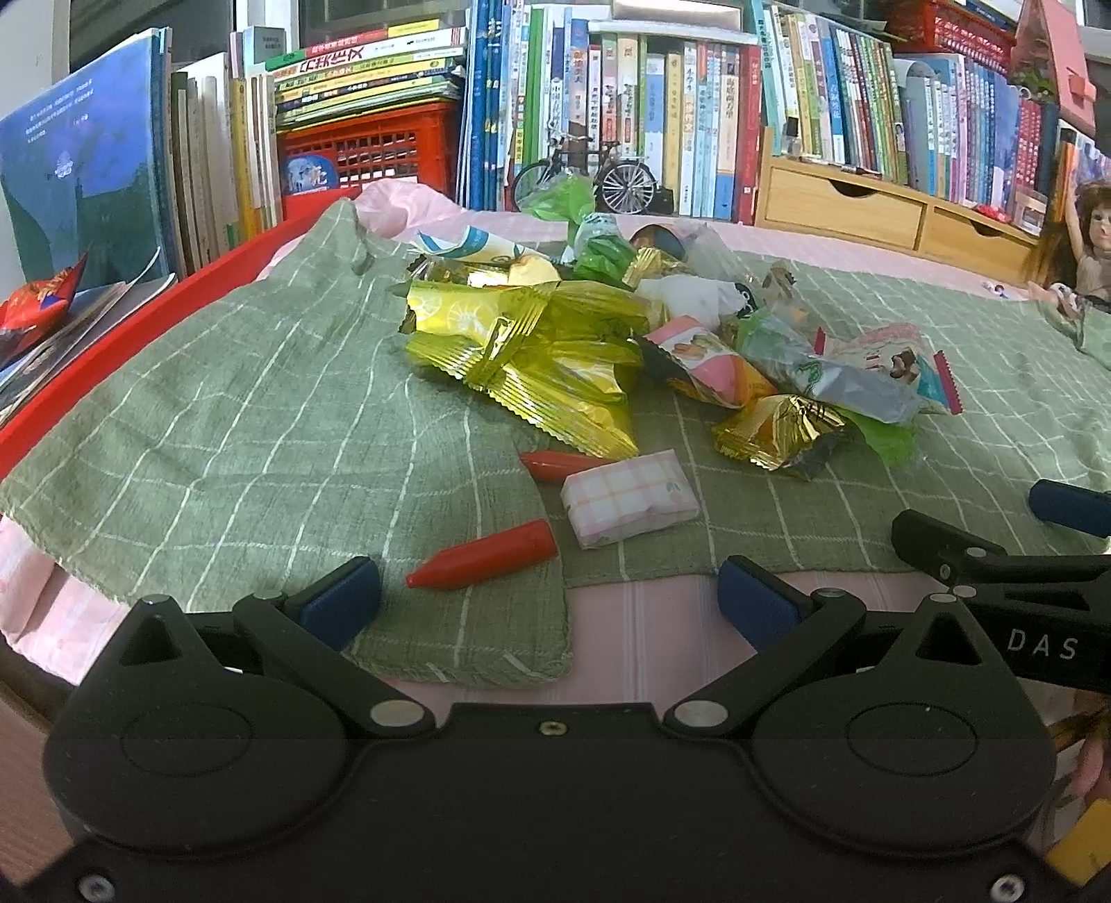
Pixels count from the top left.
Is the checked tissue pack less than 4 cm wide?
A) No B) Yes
B
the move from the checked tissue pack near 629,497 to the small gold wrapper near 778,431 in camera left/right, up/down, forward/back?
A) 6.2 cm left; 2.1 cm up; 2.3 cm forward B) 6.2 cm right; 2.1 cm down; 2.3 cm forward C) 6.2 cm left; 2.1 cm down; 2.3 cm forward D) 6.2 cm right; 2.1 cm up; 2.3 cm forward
D
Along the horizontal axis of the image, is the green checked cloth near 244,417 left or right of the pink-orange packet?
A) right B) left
B
